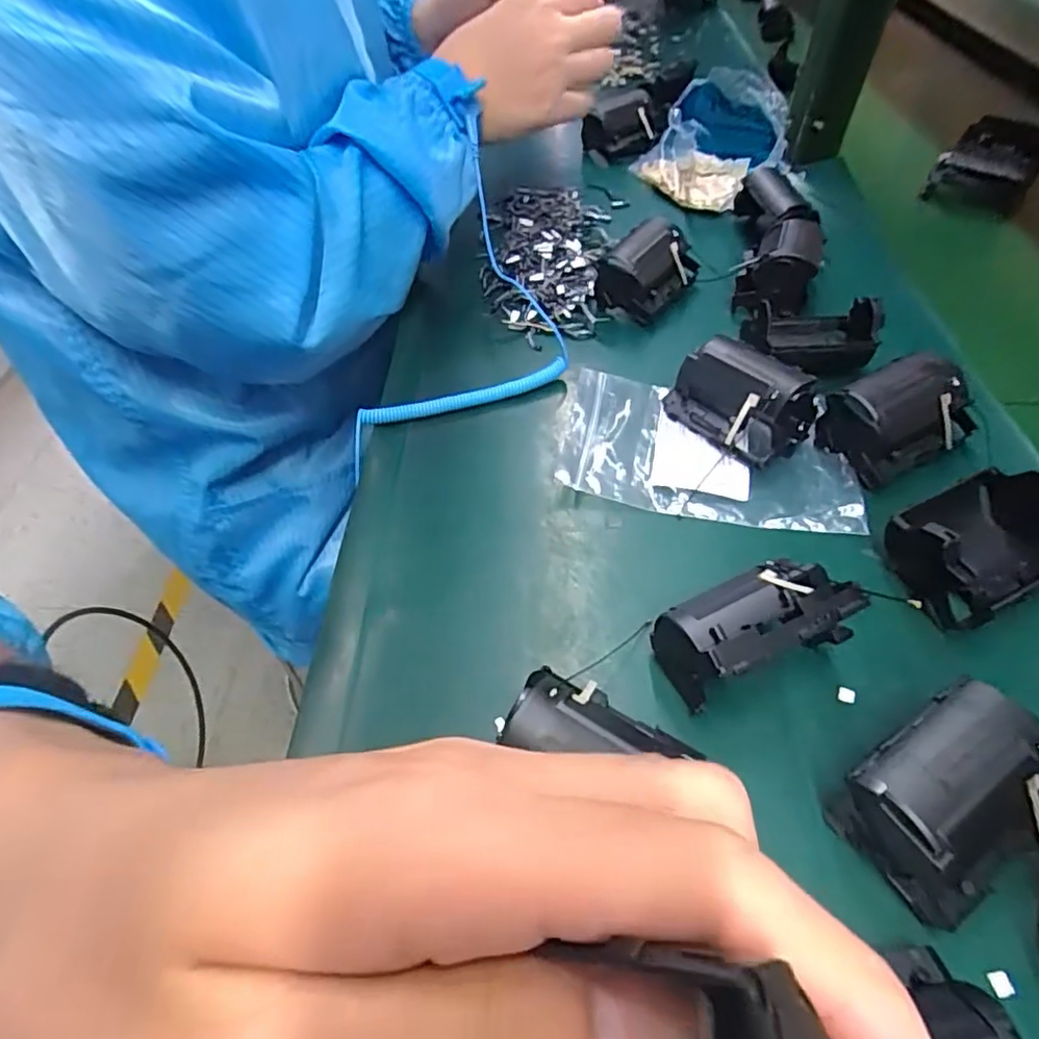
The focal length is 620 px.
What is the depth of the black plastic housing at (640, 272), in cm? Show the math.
Endpoints: (598, 308), (679, 229)
Real size ≈ 7.8 cm
Size in the image = √((679 - 598)² + (308 - 229)²) = 113 px
Distance from the camera = focal length · real size / size in the image = 620 · 7.8 / 113 = 42.8 cm
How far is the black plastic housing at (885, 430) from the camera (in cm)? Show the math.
Endpoints: (817, 446), (959, 368)
Real size ≈ 8.5 cm
Size in the image = √((959 - 817)² + (446 - 368)²) = 162 px
Distance from the camera = focal length · real size / size in the image = 620 · 8.5 / 162 = 32.5 cm
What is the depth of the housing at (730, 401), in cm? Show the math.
Endpoints: (680, 368), (808, 436)
Real size ≈ 8.0 cm
Size in the image = √((808 - 680)² + (436 - 368)²) = 145 px
Distance from the camera = focal length · real size / size in the image = 620 · 8.0 / 145 = 34.2 cm
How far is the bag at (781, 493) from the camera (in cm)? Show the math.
Endpoints: (558, 424), (864, 502)
Real size ≈ 17.3 cm
Size in the image = √((864 - 558)² + (502 - 424)²) = 316 px
Distance from the camera = focal length · real size / size in the image = 620 · 17.3 / 316 = 33.9 cm
